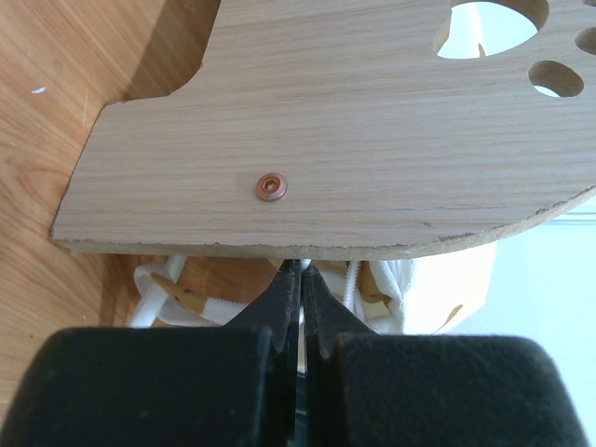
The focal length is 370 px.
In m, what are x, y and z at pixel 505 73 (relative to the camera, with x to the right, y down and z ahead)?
(0.074, -0.057, 0.132)

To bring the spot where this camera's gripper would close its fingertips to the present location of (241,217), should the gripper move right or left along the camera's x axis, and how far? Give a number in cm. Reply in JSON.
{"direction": "left", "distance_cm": 2.2}

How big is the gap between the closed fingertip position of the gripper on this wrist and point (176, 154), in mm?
72

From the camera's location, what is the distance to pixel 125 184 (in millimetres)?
153

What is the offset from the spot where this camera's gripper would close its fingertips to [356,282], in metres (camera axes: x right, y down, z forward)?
(0.023, 0.006, 0.009)

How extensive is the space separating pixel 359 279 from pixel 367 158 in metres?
0.056

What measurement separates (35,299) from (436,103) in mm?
175

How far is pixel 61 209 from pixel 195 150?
64 mm

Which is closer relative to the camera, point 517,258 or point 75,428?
point 75,428

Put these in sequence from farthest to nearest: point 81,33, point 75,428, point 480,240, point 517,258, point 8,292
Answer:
point 517,258 > point 81,33 > point 8,292 > point 480,240 > point 75,428

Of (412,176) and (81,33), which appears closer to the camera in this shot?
(412,176)

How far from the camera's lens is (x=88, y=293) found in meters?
0.172

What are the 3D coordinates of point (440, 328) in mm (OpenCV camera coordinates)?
(65, 48, 172)

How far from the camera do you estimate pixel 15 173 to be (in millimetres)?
138

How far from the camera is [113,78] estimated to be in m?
0.186

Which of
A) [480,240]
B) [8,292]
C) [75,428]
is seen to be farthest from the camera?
[8,292]

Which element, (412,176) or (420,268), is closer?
(412,176)

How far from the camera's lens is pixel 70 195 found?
15.8 cm

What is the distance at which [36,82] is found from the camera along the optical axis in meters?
0.147

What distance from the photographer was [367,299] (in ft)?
0.515

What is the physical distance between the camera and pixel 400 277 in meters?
0.144

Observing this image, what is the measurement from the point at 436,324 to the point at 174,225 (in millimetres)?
122

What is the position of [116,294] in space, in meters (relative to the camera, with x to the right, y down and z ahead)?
(-0.098, 0.036, 0.189)

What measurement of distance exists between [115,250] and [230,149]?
62mm

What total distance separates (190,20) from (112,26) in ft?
0.274

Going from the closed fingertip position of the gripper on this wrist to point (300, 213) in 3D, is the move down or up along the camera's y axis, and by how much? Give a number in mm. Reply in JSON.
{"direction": "up", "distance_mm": 23}

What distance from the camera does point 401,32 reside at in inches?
6.04
